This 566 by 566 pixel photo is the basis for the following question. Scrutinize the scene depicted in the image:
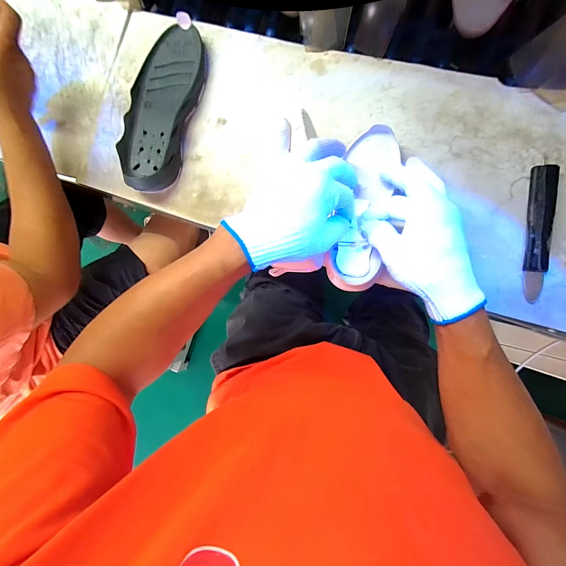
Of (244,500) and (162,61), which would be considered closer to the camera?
(244,500)

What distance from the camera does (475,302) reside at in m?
0.272

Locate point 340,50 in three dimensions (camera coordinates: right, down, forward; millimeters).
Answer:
(82, -332, 394)

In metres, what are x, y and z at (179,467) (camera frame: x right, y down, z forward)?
(-0.093, 0.167, 0.248)

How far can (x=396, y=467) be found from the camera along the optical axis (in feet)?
0.803

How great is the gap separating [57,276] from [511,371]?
600mm

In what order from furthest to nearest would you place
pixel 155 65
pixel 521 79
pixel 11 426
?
pixel 155 65, pixel 521 79, pixel 11 426

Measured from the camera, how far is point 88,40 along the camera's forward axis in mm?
461

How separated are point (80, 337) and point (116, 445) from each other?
11.4 centimetres

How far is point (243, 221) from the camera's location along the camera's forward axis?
0.285 metres

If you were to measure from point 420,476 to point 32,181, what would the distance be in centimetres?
57.4

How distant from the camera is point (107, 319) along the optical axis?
0.919 feet

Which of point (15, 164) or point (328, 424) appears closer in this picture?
point (328, 424)

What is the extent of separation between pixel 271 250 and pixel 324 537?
22.6 cm

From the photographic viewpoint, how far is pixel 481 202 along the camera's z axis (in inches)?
14.21

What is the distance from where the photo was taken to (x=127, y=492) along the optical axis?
0.215 meters

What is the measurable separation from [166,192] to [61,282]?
214 millimetres

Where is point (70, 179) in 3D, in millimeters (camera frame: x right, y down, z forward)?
(-351, -171, 454)

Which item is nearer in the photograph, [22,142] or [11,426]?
[11,426]

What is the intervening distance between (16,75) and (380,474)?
620mm

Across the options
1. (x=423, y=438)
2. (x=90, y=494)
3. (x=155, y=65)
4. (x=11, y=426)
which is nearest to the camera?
(x=90, y=494)

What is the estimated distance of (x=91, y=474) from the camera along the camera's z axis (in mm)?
210

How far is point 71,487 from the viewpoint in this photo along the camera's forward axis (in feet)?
0.646
